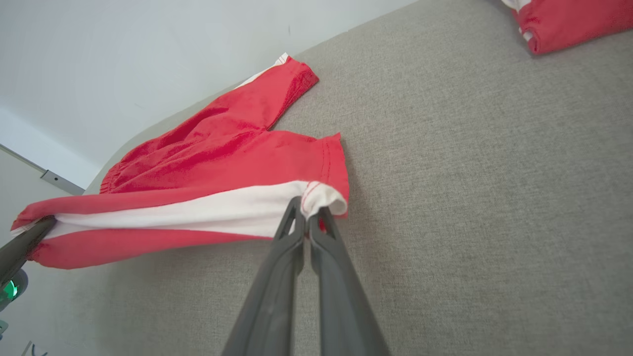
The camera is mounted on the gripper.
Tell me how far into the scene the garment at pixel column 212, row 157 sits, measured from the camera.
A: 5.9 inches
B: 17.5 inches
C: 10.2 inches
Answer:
C
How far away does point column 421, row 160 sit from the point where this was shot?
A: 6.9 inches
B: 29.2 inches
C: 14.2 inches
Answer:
A
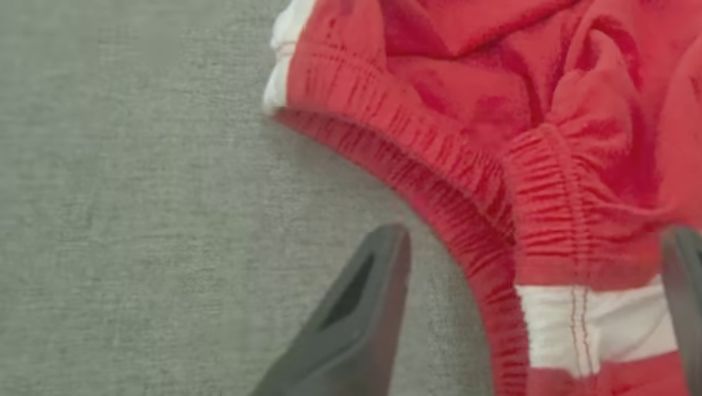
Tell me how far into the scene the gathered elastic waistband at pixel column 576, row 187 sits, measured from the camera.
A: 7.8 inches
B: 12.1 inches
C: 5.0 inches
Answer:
C
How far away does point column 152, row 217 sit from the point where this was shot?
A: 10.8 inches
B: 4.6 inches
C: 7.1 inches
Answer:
C
